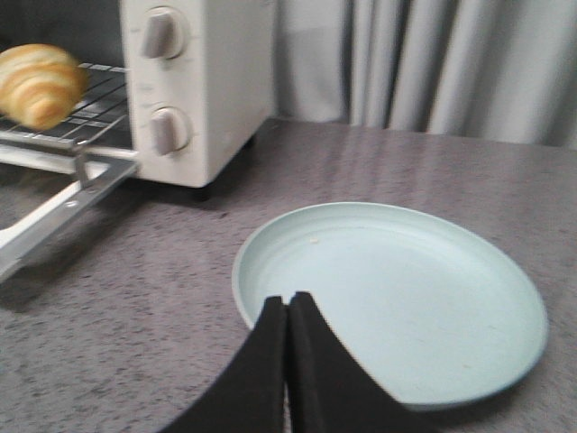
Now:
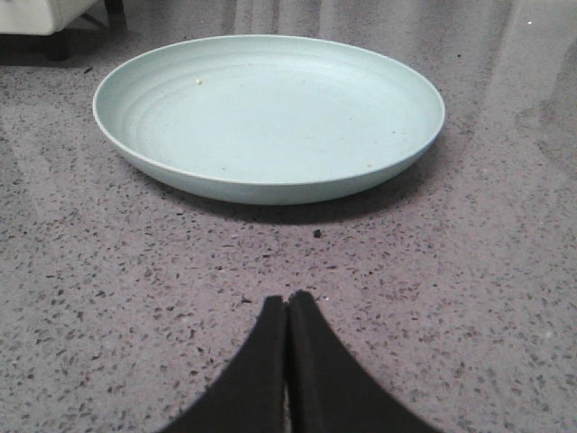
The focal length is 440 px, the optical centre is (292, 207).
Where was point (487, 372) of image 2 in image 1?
out of view
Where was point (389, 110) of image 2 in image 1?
[489, 299]
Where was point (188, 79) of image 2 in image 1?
[306, 239]
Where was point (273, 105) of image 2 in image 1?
[378, 276]
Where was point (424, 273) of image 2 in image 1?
out of view
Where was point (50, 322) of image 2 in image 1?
out of view
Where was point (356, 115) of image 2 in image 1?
[455, 300]
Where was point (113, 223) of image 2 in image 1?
hidden
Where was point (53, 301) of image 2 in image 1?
out of view
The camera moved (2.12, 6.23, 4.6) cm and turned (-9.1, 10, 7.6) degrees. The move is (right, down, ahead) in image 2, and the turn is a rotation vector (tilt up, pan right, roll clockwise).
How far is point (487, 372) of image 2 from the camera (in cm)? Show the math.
Match in image 1: out of view, so can't triangulate
Depth by eye ≈ 15.3 cm
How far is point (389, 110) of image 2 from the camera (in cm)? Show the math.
Match in image 1: (489, 299)
Lens distortion: small
Without the rotation = (489, 299) rotated by (9.1, -10, -7.6) degrees = (406, 205)
Disparity in y = 205 - 110 = 95 px
Pixels from centre = 205 - 207 = -2 px
Depth = (focal length * move down - pixels from centre * move ahead) / disparity = (440 * 6.23 - (-2) * 4.6) / 95 = (2741.2 - (-9.2)) / 95 = 2750.4 / 95 = 29.0 cm
